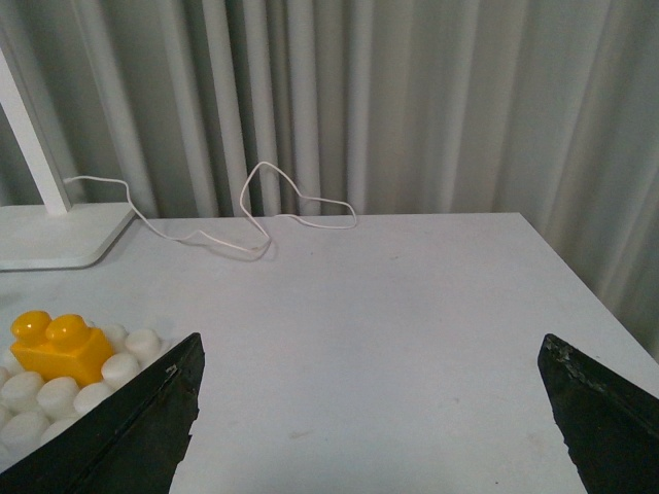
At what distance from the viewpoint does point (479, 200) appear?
0.65 metres

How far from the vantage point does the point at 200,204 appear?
642 millimetres

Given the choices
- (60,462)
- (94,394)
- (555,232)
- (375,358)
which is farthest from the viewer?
(555,232)

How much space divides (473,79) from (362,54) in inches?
6.02

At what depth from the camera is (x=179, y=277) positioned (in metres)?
0.48

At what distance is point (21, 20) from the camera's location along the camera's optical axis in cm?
51.3

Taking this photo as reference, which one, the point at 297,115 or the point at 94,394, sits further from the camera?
the point at 297,115

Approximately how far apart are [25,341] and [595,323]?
501 millimetres

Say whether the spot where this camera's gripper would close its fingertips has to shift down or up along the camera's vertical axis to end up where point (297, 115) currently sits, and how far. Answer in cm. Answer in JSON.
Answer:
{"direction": "up", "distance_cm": 21.0}

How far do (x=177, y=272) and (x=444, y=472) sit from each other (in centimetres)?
35.9

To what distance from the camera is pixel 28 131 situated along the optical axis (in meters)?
0.52

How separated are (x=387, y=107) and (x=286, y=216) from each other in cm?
21.3

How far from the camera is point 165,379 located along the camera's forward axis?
80 millimetres

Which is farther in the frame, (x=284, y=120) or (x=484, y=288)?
(x=284, y=120)

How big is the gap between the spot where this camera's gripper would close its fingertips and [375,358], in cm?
27.9

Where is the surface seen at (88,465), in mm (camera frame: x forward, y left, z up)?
(60, 36, -32)

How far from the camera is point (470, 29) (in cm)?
50.1

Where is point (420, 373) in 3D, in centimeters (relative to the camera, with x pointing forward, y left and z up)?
(35.1, -7.8, -10.4)

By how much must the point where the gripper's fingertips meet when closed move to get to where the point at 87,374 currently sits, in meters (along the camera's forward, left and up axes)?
(0.213, 0.195, -0.072)

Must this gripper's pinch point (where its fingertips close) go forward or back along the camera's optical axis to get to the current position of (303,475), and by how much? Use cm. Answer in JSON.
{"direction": "forward", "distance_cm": 17.6}

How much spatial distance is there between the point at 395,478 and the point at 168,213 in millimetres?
547

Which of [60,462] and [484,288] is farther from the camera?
[484,288]

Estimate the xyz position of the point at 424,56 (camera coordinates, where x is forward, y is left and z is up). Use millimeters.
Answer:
(547, -127, 263)

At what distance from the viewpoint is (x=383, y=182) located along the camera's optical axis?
63.6 centimetres

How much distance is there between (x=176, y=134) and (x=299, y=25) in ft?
0.79

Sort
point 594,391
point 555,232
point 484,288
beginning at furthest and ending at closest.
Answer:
point 555,232, point 484,288, point 594,391

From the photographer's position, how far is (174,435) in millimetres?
84
